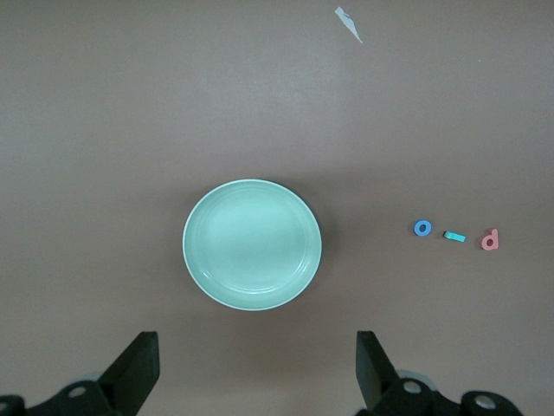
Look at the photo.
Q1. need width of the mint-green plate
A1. I'd estimate 19.8 cm.

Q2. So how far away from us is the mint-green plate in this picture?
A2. Somewhere near 49.9 cm.

